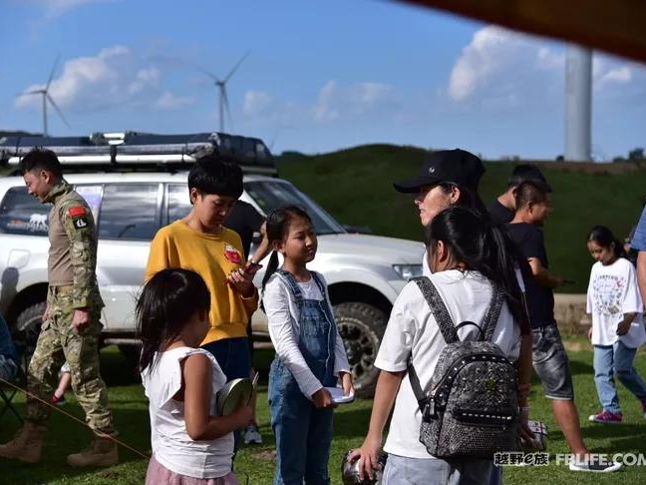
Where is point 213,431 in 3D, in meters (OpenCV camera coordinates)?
(-0.35, 0.60, 3.27)

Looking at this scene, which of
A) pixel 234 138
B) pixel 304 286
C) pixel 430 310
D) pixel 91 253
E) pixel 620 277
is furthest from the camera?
pixel 234 138

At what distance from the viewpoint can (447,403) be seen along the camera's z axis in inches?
120

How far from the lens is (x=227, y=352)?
14.7 ft

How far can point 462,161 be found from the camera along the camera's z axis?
375cm

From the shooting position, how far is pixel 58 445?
7.07 meters

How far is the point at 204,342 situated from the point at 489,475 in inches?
63.5

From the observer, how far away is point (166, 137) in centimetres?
954

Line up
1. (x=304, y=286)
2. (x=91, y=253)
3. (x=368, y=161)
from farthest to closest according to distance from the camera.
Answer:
(x=368, y=161) → (x=91, y=253) → (x=304, y=286)

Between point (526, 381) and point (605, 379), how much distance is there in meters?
4.52

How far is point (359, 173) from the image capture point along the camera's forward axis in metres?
43.1

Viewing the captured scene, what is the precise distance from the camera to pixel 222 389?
3348mm

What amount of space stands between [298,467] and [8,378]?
141 inches

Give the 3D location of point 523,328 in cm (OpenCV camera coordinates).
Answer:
(67, 29, 340)

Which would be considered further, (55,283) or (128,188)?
(128,188)

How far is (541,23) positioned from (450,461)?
7.07ft

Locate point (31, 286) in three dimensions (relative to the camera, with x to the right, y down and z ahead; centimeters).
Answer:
(-267, 41, 934)

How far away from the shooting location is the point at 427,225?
350 centimetres

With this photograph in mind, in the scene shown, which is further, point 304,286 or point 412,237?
point 412,237

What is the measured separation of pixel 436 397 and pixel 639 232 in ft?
6.14

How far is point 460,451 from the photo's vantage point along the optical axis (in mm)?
3057

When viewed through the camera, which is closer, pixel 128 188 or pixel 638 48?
pixel 638 48

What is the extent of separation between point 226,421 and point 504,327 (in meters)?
0.94
